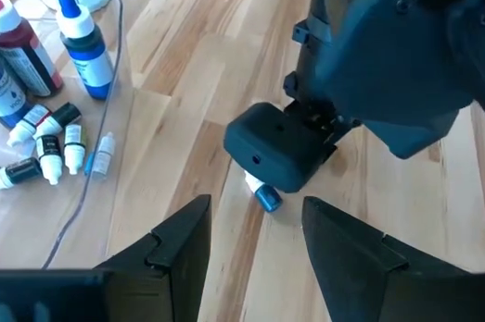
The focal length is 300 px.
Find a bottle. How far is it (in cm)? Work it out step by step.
Pixel: (11, 32)
Edges: (1, 52), (32, 29)
Apparent size = √((32 - 1)² + (52 - 29)²) = 39 px
Real size ≈ 3.3 cm
Depth = focal length × real size / apparent size = 300 × 3.3 / 39 = 25.4 cm
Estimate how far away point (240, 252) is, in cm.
27.0
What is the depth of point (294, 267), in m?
0.267
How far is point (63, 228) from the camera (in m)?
0.267
